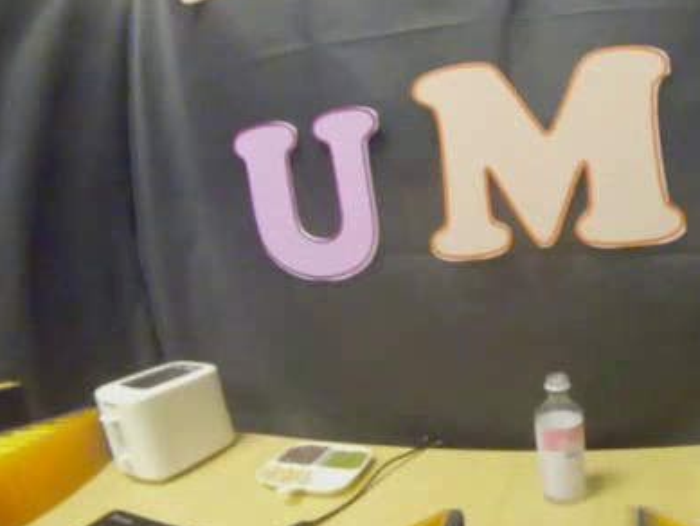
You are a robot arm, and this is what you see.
**Question:** camera to point [137, 253] distance pls
Use inches.
**Answer:** ~46.2 inches.

**Question:** What's the distance from my viewpoint to point [583, 404] in inches?
**Answer:** ~32.0 inches.

**Question:** Point [107, 399] or point [681, 58]: which one is nearer the camera?
**Answer:** Point [681, 58].

**Question:** Quick sanity check: point [465, 469] more than 20 inches out from the camera?
**Answer:** Yes.

